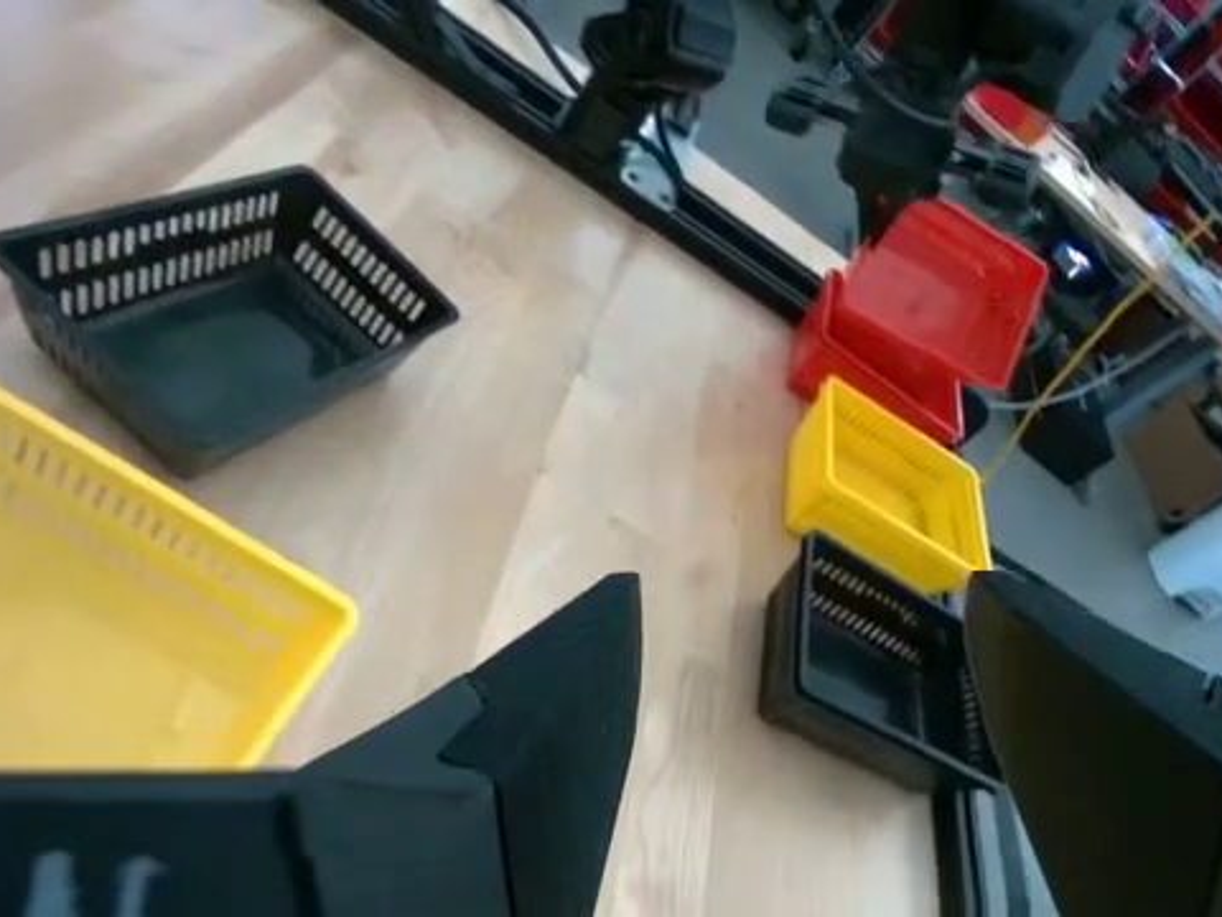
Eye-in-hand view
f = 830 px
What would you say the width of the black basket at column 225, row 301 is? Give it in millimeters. About 147 mm.
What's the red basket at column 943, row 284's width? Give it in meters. About 0.152 m.
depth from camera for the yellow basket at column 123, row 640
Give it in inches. About 11.6 in.
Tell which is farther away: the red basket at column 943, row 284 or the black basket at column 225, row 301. The red basket.
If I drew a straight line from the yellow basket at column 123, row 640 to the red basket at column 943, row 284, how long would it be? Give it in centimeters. About 59.1 cm.
